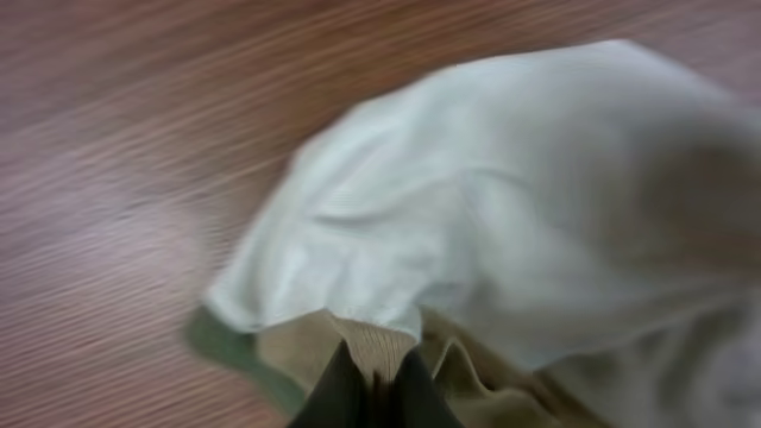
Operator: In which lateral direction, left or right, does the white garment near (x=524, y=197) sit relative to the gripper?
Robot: right
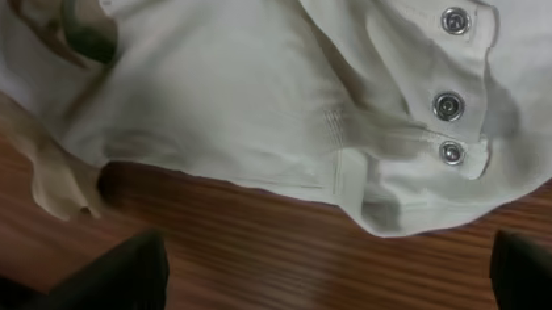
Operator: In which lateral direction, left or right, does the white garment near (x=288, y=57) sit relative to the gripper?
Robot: left
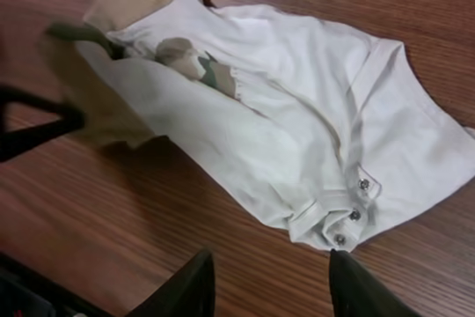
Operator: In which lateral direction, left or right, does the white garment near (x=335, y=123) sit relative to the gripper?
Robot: right
